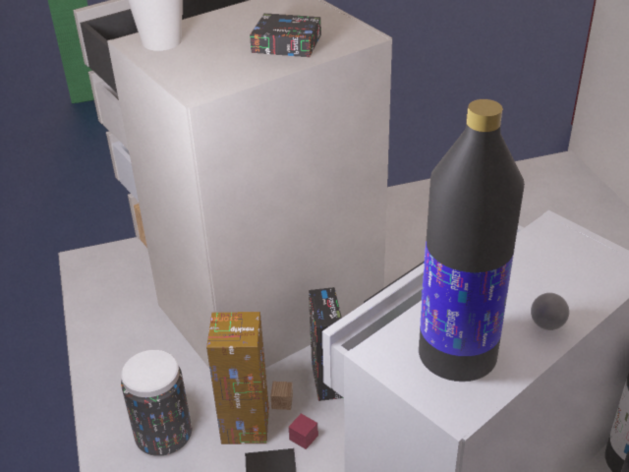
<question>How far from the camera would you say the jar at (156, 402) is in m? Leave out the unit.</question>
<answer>1.2</answer>
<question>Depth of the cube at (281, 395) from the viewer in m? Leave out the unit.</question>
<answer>1.3</answer>
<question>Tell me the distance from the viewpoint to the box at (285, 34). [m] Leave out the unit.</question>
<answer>1.1</answer>
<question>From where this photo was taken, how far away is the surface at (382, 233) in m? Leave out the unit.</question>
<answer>1.4</answer>
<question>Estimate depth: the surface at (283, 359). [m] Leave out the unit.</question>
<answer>1.4</answer>
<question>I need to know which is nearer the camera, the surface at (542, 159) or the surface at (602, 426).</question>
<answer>surface at (602, 426)</answer>
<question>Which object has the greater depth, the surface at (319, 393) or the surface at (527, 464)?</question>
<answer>surface at (319, 393)</answer>
